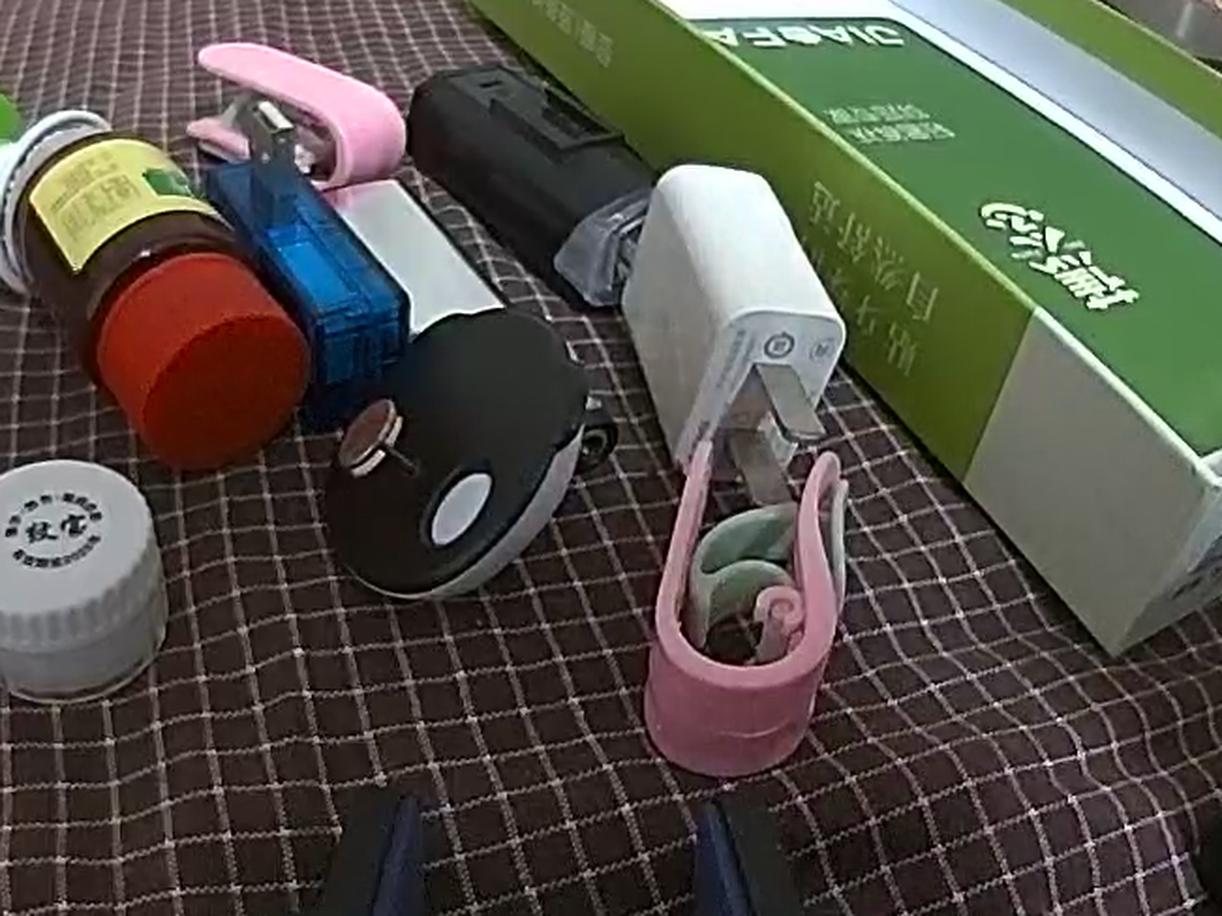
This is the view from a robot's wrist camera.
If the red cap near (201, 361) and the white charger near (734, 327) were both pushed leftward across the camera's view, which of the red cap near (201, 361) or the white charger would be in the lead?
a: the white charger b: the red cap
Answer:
b
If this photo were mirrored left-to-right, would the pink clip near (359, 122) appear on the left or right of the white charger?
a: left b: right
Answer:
b
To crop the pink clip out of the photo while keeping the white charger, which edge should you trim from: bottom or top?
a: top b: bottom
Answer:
a
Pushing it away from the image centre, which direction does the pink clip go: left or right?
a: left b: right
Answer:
a
